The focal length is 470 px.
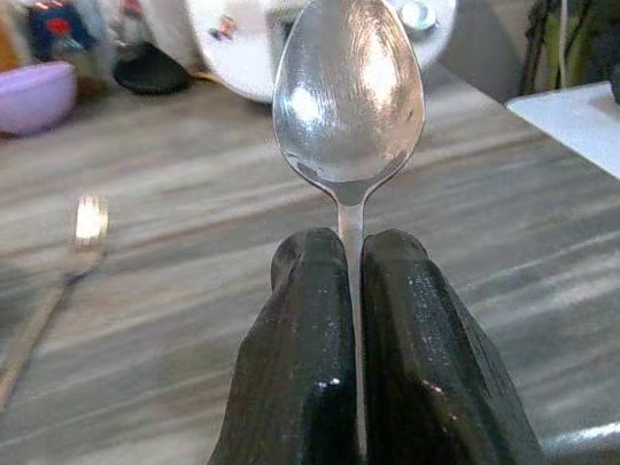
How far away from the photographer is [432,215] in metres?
0.29

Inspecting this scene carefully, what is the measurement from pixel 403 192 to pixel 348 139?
21.4 cm

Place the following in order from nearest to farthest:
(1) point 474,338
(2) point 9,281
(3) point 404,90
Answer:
(1) point 474,338 < (3) point 404,90 < (2) point 9,281

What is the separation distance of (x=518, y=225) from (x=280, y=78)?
198 mm

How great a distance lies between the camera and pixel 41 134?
0.58 metres

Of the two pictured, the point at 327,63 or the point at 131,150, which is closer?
the point at 327,63

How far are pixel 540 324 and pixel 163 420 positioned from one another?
168mm

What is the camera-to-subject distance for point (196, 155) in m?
0.44

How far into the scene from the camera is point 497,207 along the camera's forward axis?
0.29m

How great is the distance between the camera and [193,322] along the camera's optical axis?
0.24 m

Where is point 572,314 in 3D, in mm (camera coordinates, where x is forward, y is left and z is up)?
(211, -118, -37)

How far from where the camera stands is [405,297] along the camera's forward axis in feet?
0.23

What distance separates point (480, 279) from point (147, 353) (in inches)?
6.73

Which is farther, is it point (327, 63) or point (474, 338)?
point (327, 63)

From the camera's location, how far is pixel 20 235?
35.4 cm

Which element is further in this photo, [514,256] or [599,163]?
[599,163]

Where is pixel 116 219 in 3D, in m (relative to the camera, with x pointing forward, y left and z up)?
(0.353, 0.147, 0.010)

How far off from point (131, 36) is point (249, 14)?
0.26m

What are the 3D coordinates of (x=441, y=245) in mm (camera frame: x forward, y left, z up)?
(267, -75, -7)

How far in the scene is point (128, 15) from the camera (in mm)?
651

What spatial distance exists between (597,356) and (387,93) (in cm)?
14.8

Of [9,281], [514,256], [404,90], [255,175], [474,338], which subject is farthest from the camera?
[255,175]

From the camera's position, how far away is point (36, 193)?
42.3cm
